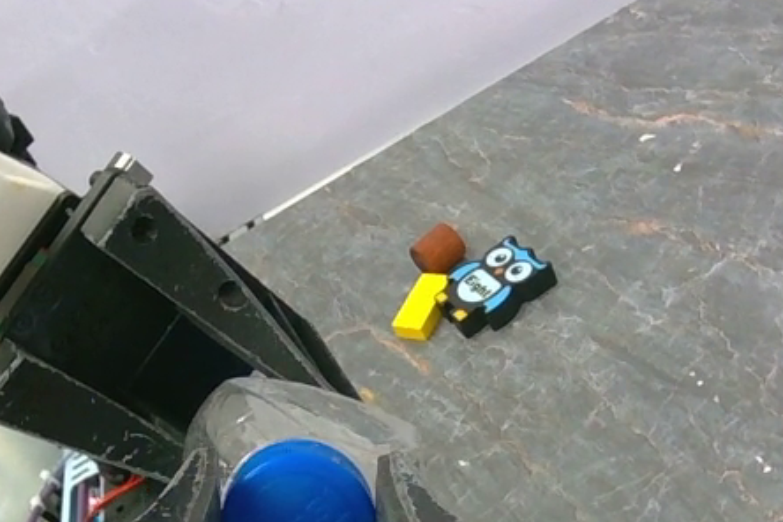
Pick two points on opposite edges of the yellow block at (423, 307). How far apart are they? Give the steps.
Actual size: about 5.1 cm
Edge pixels: (405, 338), (442, 276)
Size in pixels = sqrt((442 - 405)^2 + (338 - 276)^2) = 72 px
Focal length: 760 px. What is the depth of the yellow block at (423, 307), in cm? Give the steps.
Depth = focal length * actual size / size in pixels = 760 * 5.1 / 72 = 53.8 cm
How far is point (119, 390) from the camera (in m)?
0.241
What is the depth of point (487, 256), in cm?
51.3
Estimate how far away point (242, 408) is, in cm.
20.6
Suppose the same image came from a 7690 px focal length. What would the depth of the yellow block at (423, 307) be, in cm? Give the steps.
Depth = focal length * actual size / size in pixels = 7690 * 5.1 / 72 = 544.7 cm
